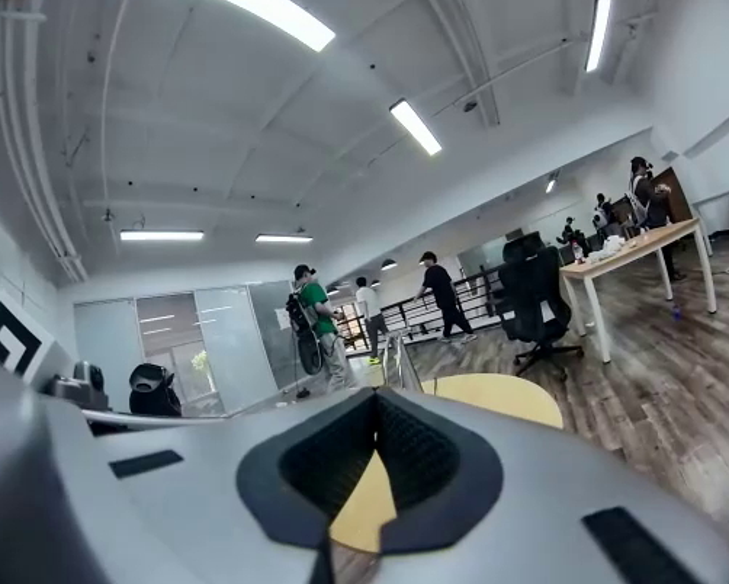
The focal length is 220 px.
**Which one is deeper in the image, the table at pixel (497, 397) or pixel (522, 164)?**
Pixel (522, 164)

